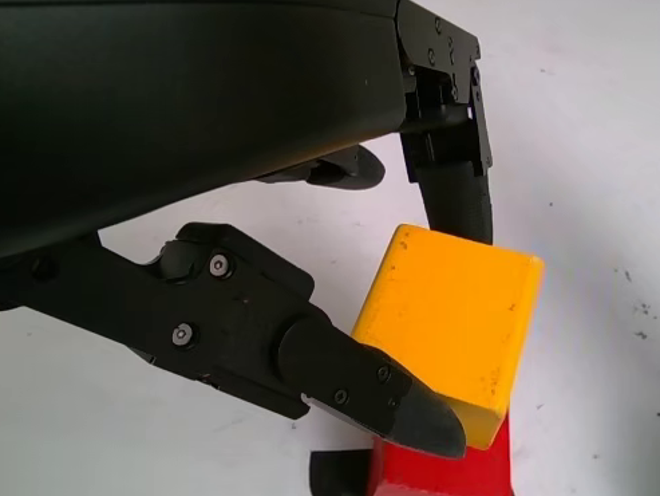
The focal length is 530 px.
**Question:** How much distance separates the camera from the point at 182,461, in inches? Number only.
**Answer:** 9.4

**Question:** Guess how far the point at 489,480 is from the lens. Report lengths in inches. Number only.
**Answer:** 6.8

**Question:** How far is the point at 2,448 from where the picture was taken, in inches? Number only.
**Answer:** 9.3

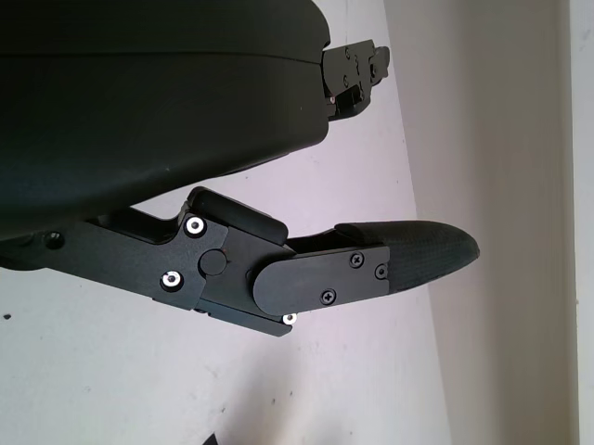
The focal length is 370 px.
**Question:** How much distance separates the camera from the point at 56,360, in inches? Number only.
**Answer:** 6.5

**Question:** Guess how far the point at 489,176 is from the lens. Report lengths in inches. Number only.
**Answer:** 19.8

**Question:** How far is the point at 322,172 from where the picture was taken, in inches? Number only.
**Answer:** 14.5

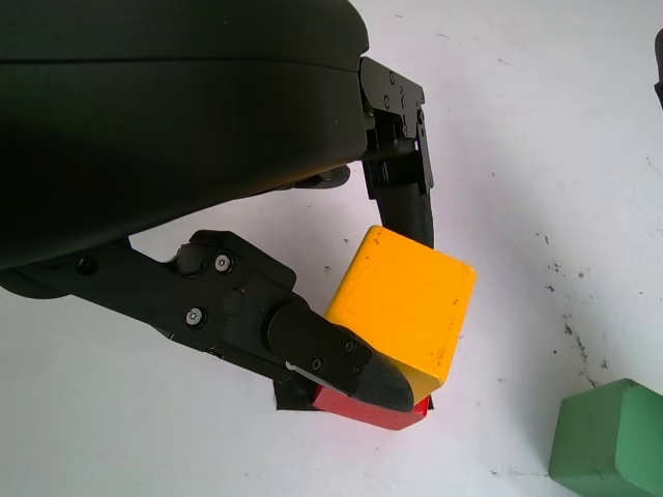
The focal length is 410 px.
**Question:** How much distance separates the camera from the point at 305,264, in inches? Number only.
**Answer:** 10.3

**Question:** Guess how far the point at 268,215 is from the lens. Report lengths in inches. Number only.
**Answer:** 10.7

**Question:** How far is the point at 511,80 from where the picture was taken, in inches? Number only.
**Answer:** 13.6

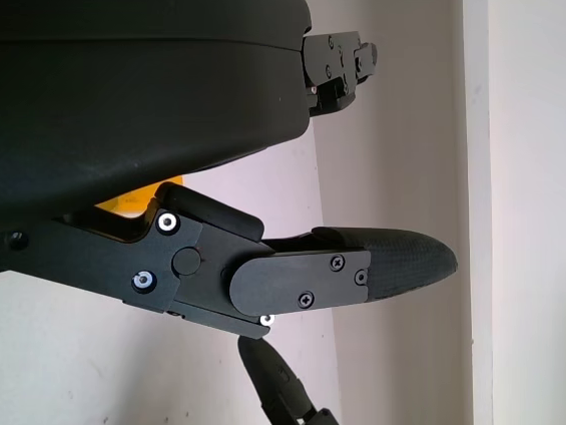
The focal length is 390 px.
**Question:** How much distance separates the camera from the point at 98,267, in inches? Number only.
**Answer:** 3.0

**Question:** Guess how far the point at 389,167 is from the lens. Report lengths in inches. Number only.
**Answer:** 21.7

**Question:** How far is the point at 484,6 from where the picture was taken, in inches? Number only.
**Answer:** 18.0

